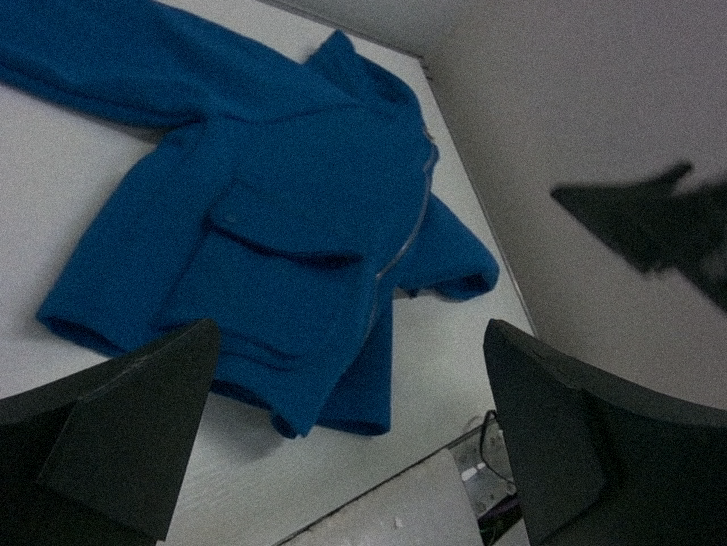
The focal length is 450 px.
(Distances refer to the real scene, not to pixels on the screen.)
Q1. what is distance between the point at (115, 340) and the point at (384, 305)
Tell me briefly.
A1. That's roughly 0.293 m.

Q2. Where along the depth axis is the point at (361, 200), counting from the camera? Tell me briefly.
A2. It's 0.578 m away.

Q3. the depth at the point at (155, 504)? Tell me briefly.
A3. 0.105 m or so.

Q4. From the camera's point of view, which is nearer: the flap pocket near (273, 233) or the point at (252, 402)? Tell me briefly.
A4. The point at (252, 402) sits closer.

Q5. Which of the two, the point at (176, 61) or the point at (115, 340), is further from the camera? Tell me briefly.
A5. The point at (176, 61), it's more distant.

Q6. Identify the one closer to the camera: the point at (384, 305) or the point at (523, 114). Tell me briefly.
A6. That's the point at (384, 305).

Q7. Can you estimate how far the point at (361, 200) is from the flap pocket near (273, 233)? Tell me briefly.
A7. I'd say 0.146 m.

